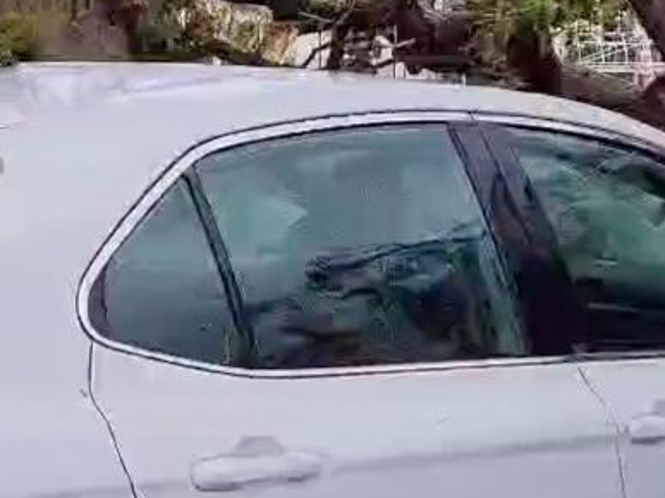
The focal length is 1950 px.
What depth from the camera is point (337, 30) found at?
16.7 ft

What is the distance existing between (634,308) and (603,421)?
30cm

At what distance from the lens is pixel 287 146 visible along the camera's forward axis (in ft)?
10.7

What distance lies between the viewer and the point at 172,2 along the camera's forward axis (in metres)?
4.74

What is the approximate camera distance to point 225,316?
3033 millimetres

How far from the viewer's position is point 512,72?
4982mm

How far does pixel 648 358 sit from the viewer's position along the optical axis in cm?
360

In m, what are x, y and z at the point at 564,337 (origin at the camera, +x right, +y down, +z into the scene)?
(0.40, 0.15, 3.48)

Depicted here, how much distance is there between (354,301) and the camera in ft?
10.6

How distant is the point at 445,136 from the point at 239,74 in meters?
0.38

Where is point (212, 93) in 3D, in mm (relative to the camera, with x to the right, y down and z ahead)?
(-203, -263, 3296)

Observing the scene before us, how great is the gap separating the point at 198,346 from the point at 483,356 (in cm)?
60

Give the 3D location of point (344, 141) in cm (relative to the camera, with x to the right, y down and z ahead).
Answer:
(2, -18, 334)

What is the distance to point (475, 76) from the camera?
505 centimetres

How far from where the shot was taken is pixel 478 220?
3448mm

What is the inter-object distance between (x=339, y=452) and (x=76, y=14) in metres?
1.77
